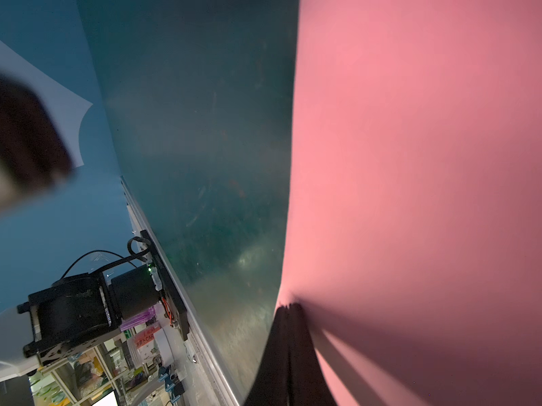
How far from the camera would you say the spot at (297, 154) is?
Relative to the camera, the spot at (297, 154) sits at a depth of 7.0 cm.
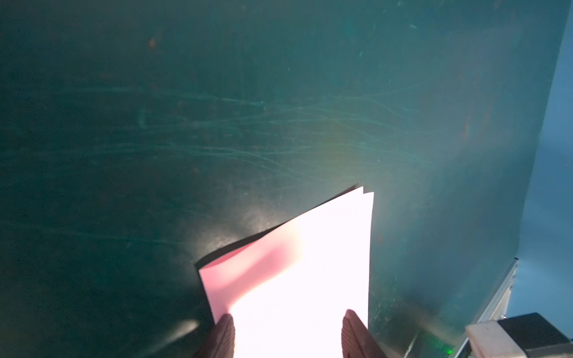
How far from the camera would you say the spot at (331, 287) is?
Relative to the camera, the spot at (331, 287) sits at a depth of 13.0 cm.
